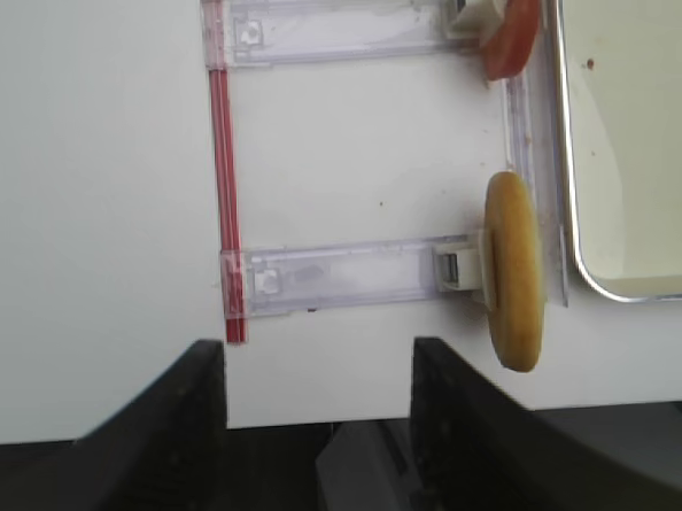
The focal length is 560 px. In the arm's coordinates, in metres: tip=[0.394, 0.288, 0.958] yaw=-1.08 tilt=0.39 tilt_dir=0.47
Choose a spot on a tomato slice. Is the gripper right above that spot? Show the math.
Tomato slice: pixel (506, 51)
Spot straight below the gripper: (312, 302)
Gap right in the picture ~ 0.095 m
Gap up in the picture ~ 0.125 m
Picture right, in the arm's axes = (cos(yaw), sin(yaw)) = (cos(-1.08), sin(-1.08)) = (0.471, -0.882)
Picture up, in the arm's axes = (-sin(yaw), cos(yaw)) = (0.882, 0.471)
Move = gap right * picture right + gap up * picture up = 0.095 * (0.471, -0.882) + 0.125 * (0.882, 0.471) = (0.155, -0.025) m
Target = tip + move = (0.394, 0.288) + (0.155, -0.025) = (0.549, 0.263) m
Length of the move = sqrt(0.155**2 + (-0.025)**2) = 0.157 m
Lined up (within 0.02 m)? 0.157 >= 0.02, so no
